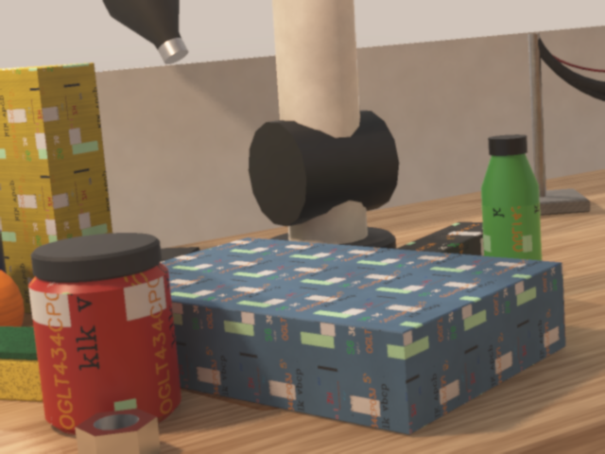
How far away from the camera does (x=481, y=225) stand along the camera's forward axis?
1010 mm

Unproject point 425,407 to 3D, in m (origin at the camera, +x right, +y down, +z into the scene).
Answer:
(0.068, 0.100, 0.620)

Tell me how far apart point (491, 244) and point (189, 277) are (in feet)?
0.806

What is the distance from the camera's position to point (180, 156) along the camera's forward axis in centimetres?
142.3

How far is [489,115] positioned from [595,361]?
0.998m

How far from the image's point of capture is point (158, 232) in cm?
141.9

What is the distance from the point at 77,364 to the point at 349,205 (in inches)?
15.44

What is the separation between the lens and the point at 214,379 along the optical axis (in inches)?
27.66

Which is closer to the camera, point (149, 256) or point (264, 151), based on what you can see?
point (149, 256)

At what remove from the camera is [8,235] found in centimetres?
96.0

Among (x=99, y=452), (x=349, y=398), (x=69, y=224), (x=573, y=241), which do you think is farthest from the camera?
(x=573, y=241)

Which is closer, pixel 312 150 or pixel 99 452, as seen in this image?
pixel 99 452

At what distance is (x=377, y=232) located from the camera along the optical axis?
1.022 meters

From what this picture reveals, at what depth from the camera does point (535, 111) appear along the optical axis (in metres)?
1.258

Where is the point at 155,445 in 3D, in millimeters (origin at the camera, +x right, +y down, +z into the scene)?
(-80, 120, 613)

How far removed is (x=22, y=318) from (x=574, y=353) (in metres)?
0.403

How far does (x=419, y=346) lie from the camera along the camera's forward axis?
61.2 centimetres
